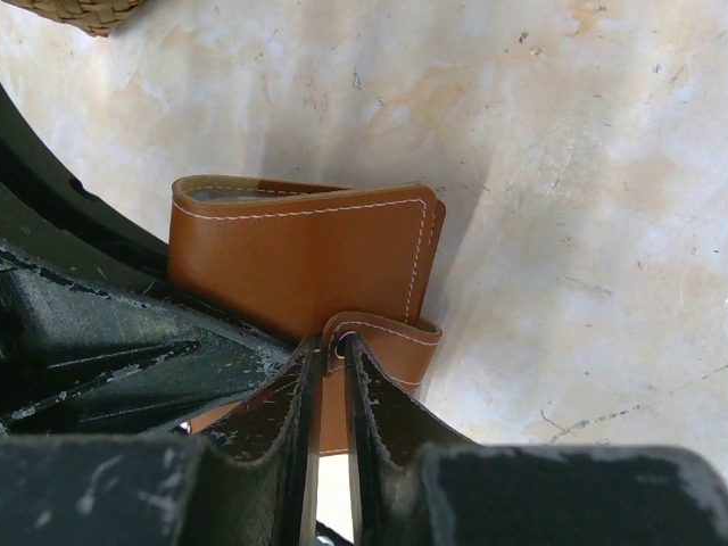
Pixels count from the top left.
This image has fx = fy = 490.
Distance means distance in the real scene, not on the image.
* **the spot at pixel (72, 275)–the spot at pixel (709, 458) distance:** 0.171 m
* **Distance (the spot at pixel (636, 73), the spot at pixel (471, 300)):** 0.077 m
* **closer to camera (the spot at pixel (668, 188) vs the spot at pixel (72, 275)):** the spot at pixel (72, 275)
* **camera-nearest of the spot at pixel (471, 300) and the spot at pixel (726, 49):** the spot at pixel (726, 49)
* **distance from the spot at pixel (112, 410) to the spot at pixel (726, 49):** 0.185 m
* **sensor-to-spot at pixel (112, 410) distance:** 0.137 m
